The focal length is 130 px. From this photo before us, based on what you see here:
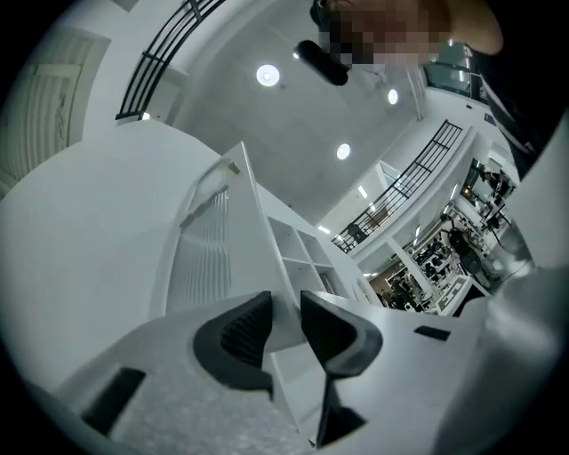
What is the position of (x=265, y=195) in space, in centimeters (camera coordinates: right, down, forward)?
(-26.0, -44.2, 179.0)

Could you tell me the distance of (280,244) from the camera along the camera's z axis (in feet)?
3.283

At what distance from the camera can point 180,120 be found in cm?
290.6

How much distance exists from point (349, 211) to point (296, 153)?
13.090 ft

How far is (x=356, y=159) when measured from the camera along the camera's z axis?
15.916ft

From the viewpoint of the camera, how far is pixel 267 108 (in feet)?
11.296

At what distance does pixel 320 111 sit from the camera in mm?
3580

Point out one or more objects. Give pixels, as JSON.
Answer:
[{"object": "white louvred cabinet door", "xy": [212, 240]}]

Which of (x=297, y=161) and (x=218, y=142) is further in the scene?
(x=297, y=161)

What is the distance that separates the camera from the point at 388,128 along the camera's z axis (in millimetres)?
3889

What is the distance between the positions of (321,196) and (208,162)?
5307mm

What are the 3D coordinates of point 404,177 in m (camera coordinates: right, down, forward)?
(4.483, -1.871, 3.839)

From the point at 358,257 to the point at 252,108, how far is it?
5.972 meters

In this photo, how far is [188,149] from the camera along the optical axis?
124.8 centimetres

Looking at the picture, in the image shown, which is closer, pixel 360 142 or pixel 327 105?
pixel 327 105

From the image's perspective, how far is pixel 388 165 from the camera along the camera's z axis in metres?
4.444

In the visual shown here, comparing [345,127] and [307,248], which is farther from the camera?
[345,127]

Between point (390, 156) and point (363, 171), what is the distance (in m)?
1.363
